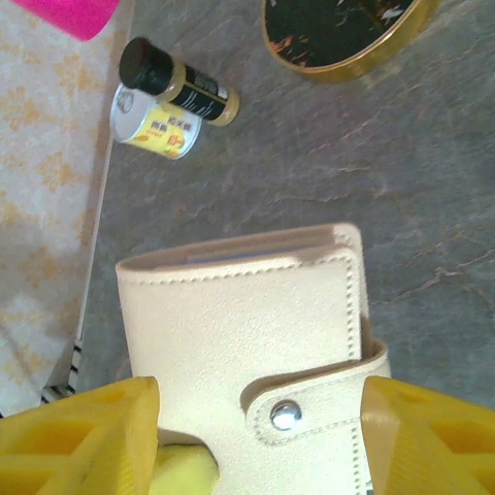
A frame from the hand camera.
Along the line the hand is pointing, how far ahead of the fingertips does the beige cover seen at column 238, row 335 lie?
28 mm
